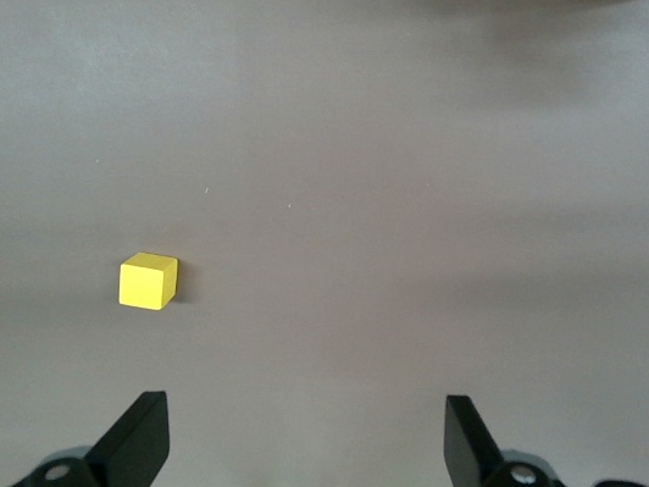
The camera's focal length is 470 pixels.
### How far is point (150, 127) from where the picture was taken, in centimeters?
54.5 cm

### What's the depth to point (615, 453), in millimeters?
636 mm

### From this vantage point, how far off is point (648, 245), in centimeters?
55.7 cm

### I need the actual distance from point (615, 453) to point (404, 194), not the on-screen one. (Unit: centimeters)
47.1 cm

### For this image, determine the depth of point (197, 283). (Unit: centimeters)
59.5 cm

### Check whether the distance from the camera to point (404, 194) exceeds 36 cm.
yep

